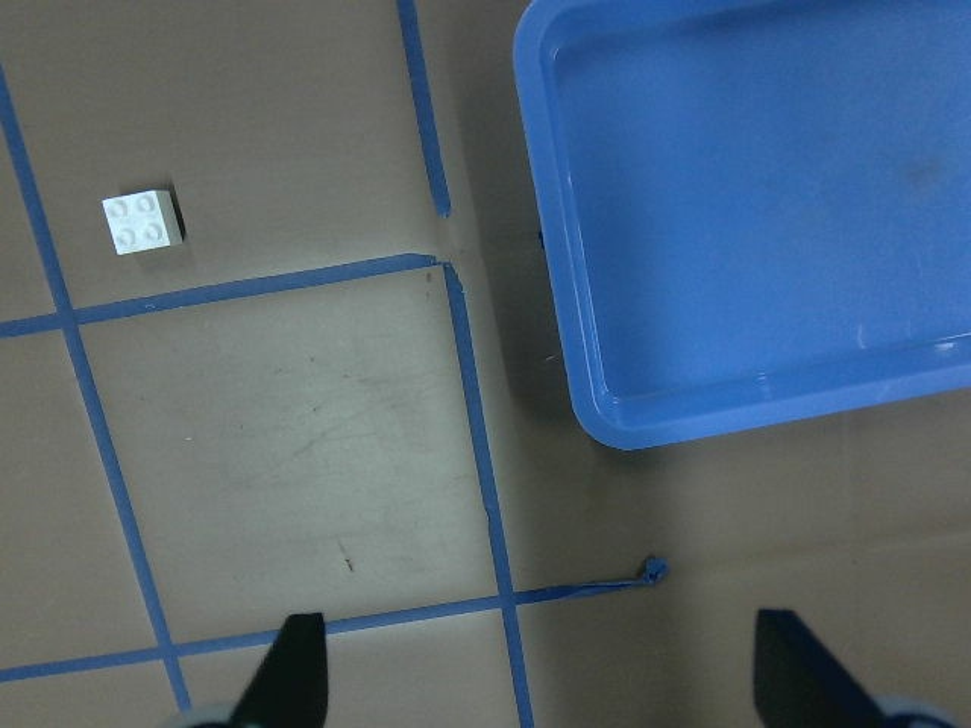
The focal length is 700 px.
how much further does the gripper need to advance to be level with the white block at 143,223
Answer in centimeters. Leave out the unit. 25.8
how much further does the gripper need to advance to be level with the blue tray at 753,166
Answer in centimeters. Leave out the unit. 27.8
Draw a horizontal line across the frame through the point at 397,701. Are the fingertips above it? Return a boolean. true
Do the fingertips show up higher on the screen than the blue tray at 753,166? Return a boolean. false
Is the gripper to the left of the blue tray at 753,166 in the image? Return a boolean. true
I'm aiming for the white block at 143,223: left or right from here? left
